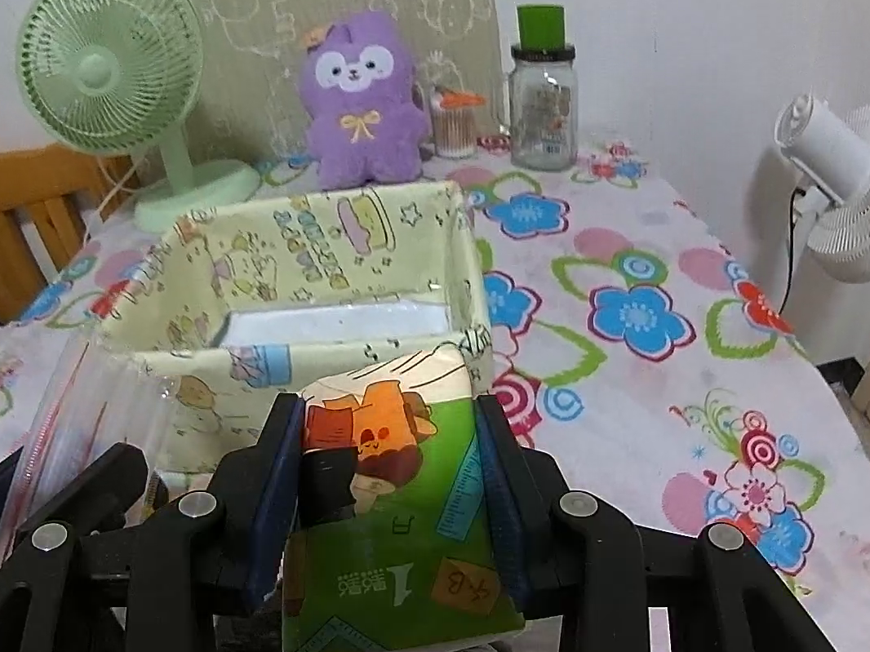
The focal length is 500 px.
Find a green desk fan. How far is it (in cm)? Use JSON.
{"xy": [107, 63], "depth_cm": 39.5}
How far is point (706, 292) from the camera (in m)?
0.337
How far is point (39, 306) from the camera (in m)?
0.454
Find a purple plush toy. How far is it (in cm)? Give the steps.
Pixel: (357, 82)
Endpoints: (307, 108), (412, 92)
Size in pixels = √((412 − 307)² + (108 − 92)²) = 106 px
Physical size ≈ 12.2 cm
Depth = focal length × physical size ÷ size in pixels = 500 × 12.2 ÷ 106 = 57.5 cm
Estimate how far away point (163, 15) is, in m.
0.395
